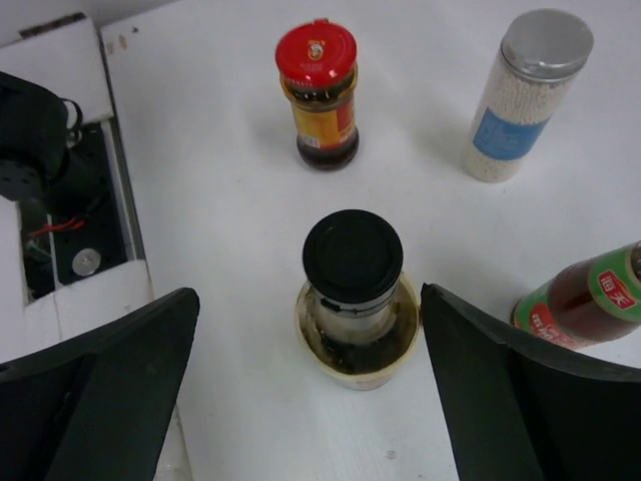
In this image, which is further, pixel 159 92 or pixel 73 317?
pixel 159 92

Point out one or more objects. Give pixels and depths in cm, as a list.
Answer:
- dark black-capped bottle (353, 256): 12.3 cm

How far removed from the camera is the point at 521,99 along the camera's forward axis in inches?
11.51

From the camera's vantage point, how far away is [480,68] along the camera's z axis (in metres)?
0.45

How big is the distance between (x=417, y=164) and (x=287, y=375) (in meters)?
0.24

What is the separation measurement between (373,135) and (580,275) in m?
0.26

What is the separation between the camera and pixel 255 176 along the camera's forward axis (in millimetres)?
425

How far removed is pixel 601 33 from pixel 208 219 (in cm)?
49.1

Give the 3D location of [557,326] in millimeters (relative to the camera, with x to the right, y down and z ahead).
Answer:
(158, 56, 265)

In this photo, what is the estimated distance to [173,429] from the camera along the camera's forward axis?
0.34m

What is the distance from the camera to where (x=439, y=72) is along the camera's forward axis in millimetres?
452

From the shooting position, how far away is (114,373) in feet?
0.30

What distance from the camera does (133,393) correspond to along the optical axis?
99 mm

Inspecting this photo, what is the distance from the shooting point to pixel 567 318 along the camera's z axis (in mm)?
251

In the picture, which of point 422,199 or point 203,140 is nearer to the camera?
point 422,199

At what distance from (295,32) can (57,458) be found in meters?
0.32

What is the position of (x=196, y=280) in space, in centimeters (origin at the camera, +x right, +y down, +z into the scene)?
(-12.3, 3.6, 38.7)

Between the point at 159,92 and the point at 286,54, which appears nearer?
the point at 286,54
